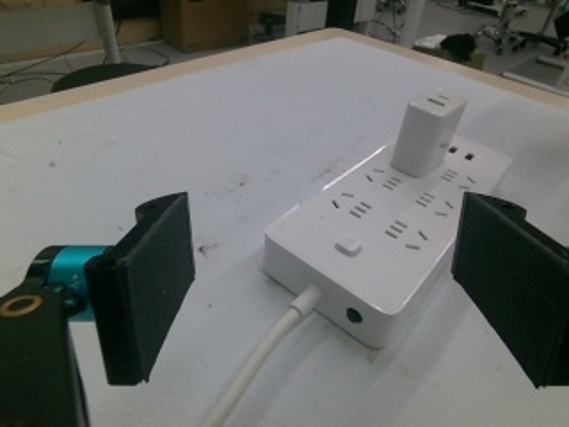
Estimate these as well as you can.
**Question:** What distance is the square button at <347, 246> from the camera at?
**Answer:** Roughly 20.9 centimetres.

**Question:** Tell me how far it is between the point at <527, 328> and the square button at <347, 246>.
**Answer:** Roughly 13.3 centimetres.

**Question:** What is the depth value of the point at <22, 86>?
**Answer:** 218.5 centimetres or so.

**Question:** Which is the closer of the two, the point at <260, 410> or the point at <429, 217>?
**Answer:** The point at <260, 410> is nearer.

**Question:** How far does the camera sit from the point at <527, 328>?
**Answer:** Roughly 7.7 centimetres.

